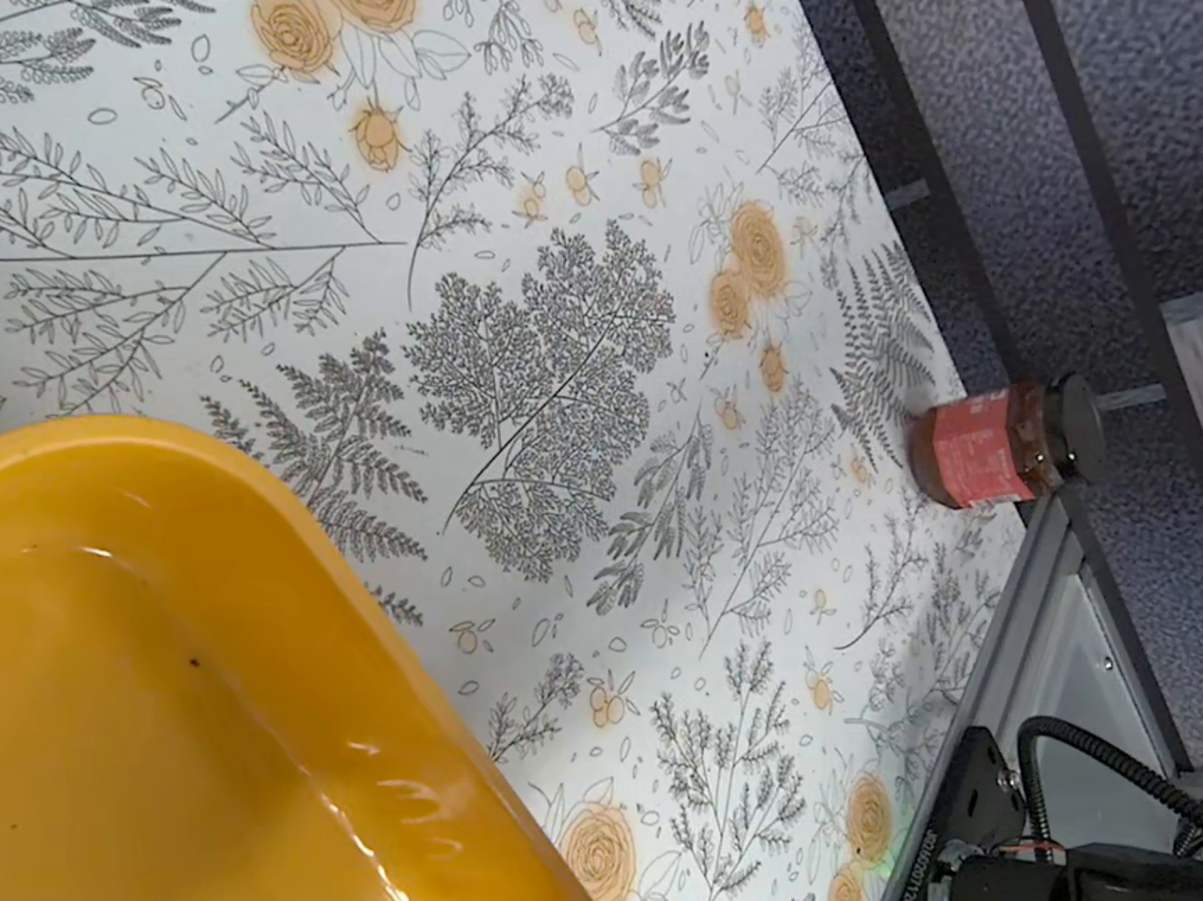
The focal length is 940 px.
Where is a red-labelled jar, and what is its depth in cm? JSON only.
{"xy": [995, 447], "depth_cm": 48.5}
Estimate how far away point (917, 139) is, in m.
0.582
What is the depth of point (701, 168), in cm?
43.8
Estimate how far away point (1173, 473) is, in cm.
61.2
